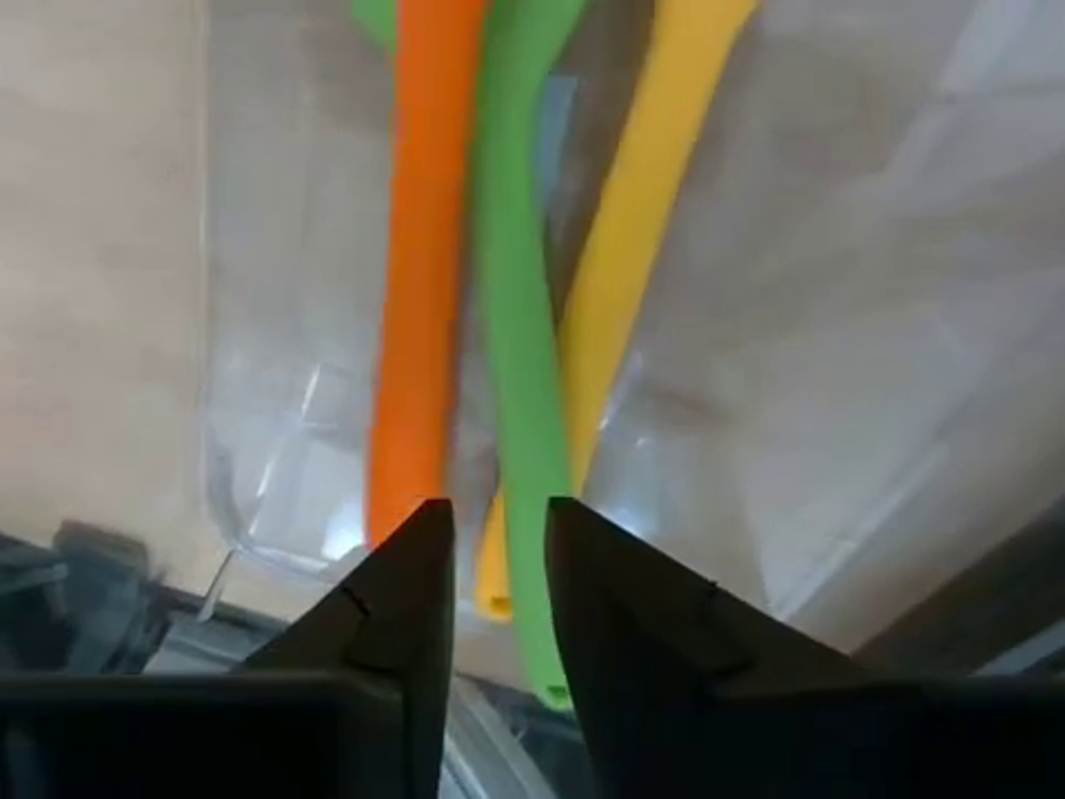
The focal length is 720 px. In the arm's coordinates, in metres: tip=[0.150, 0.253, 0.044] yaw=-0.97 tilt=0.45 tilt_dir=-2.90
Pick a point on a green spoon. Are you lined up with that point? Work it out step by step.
Green spoon: pixel (524, 411)
Where the gripper would land: (513, 397)
Gap right in the image ≈ 0.003 m
Gap up in the image ≈ -0.003 m
Image right, in the arm's axes = (cos(yaw), sin(yaw)) = (cos(-0.97), sin(-0.97)) = (0.565, -0.825)
Image up, in the arm's axes = (-sin(yaw), cos(yaw)) = (0.825, 0.565)
Move = gap right × image right + gap up × image up = 0.003 × (0.565, -0.825) + (-0.003) × (0.825, 0.565) = (-0.001, -0.004) m
Target = tip + move = (0.150, 0.253) + (-0.001, -0.004) = (0.149, 0.249) m
Distance to move = √((-0.001)² + (-0.004)²) = 0.004 m
Lined up (within 0.02 m)? 0.004 < 0.02, so yes
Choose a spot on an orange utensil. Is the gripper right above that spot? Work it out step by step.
Orange utensil: pixel (396, 444)
Where the gripper would land: (513, 397)
Gap right in the image ≈ -0.021 m
Gap up in the image ≈ -0.012 m
Image right, in the arm's axes = (cos(yaw), sin(yaw)) = (cos(-0.97), sin(-0.97)) = (0.565, -0.825)
Image up, in the arm's axes = (-sin(yaw), cos(yaw)) = (0.825, 0.565)
Move = gap right × image right + gap up × image up = -0.021 × (0.565, -0.825) + (-0.012) × (0.825, 0.565) = (-0.022, 0.011) m
Target = tip + move = (0.150, 0.253) + (-0.022, 0.011) = (0.128, 0.264) m
Distance to move = √((-0.022)² + 0.011²) = 0.025 m
Lined up (within 0.02 m)? 0.025 ≥ 0.02, so no
